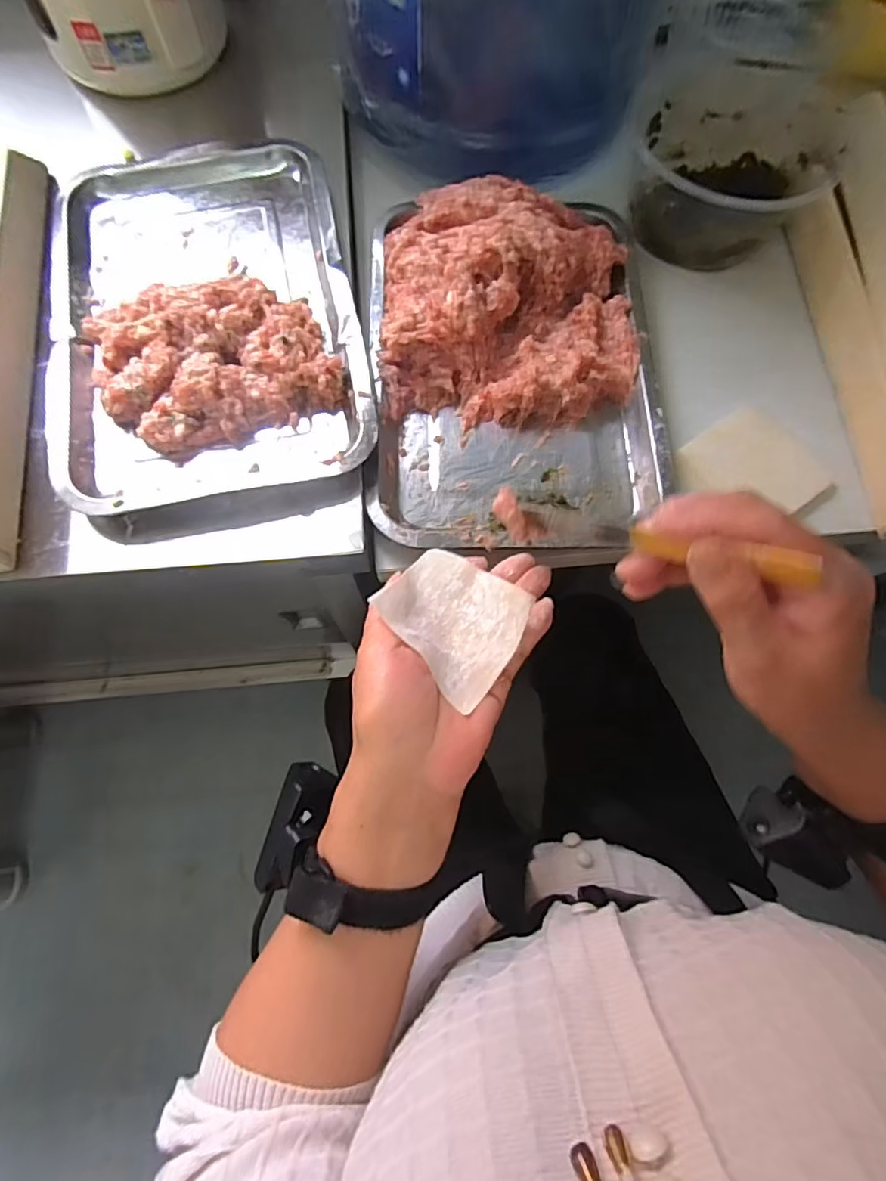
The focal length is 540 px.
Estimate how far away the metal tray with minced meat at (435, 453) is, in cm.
39.0
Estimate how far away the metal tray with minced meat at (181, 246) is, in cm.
37.8
